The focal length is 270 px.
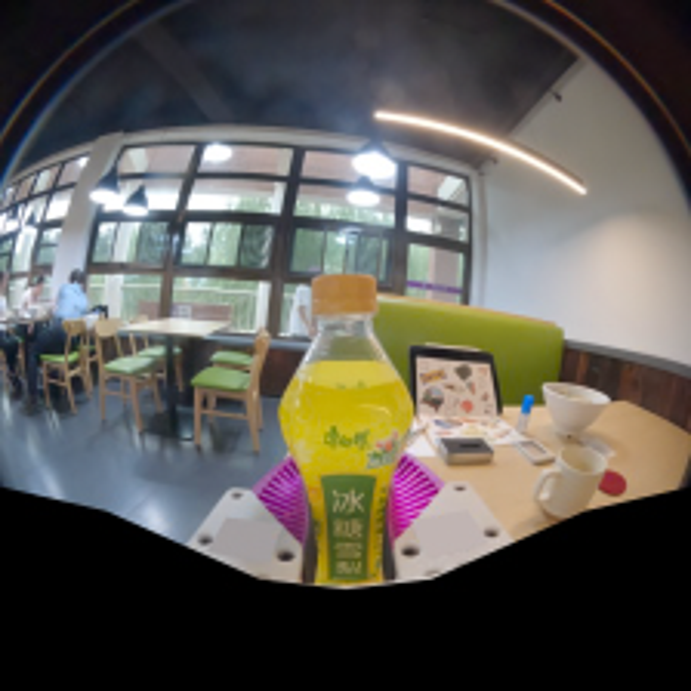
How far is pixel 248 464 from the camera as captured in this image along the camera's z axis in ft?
5.232

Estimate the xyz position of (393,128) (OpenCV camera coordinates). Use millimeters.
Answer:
(541, -2535, 2350)

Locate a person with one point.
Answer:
[75, 300]

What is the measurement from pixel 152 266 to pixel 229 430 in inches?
80.74

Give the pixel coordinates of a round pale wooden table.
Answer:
(633, 458)

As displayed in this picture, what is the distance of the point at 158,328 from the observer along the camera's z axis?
1618mm

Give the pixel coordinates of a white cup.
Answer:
(578, 411)

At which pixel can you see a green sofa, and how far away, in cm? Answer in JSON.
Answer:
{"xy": [495, 334], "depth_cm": 116.9}

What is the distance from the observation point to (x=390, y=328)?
117.1 cm

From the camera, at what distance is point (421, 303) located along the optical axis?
1.174 m

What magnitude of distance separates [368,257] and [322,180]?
3.622 feet

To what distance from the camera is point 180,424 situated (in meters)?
1.876

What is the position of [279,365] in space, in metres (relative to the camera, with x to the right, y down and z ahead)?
(-0.671, 0.212, 2.599)

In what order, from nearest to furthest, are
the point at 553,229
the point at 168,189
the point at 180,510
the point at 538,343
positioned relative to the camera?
the point at 180,510 < the point at 538,343 < the point at 553,229 < the point at 168,189

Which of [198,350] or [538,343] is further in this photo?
[198,350]

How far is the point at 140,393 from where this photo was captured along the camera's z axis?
2.227m

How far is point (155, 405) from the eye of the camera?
2071 mm

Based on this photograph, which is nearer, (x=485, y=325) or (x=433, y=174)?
(x=485, y=325)

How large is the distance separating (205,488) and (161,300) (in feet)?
7.337

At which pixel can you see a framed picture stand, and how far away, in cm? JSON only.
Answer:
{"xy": [458, 384], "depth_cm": 61.6}

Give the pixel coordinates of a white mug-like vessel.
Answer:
[566,482]

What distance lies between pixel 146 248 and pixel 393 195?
3.029 meters

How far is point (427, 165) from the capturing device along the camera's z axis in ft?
9.203
